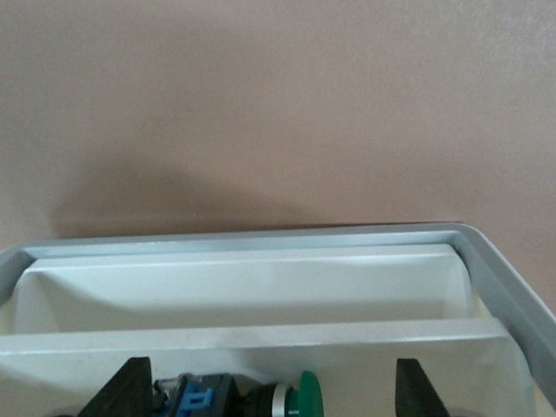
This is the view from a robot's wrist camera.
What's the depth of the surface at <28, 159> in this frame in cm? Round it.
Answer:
25
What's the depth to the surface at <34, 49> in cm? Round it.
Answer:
22
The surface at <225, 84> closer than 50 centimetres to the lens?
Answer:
Yes
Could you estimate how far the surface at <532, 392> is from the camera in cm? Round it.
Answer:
16
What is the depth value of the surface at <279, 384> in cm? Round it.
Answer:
18
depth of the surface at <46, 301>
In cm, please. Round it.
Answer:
25
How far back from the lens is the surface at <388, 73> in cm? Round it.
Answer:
22
